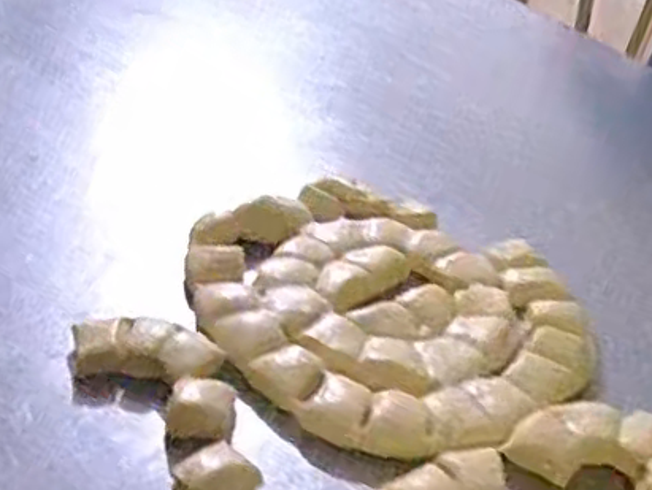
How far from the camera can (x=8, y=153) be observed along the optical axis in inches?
49.79

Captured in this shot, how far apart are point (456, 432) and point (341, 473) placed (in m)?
0.083

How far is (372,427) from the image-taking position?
601mm

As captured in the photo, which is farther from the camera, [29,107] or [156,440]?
[29,107]

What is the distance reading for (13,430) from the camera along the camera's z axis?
593mm

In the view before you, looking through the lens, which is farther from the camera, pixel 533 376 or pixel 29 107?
pixel 29 107

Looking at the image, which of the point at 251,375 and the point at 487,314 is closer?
the point at 251,375

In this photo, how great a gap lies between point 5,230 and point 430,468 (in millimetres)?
876

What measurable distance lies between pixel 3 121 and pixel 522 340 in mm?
865

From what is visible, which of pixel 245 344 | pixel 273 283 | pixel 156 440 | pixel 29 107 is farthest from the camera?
pixel 29 107

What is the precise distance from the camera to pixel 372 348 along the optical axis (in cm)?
67.2

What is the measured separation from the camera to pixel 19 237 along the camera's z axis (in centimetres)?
125.1

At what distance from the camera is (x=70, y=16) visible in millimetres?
1257

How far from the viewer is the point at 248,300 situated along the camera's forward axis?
711 mm

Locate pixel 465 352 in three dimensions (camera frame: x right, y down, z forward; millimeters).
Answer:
(104, 81, 676)

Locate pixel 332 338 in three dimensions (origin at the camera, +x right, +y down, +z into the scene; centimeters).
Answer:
(0.5, 7.0, 67.1)

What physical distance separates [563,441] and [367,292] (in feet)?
0.644

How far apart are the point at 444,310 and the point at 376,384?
0.100 m

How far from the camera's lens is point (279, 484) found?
0.574 m

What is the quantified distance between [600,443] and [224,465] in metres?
0.254

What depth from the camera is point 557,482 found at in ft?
1.946

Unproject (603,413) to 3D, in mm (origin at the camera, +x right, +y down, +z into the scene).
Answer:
(193, 117, 630)

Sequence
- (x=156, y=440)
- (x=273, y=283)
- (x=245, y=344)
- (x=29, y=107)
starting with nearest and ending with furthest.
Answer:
(x=156, y=440)
(x=245, y=344)
(x=273, y=283)
(x=29, y=107)
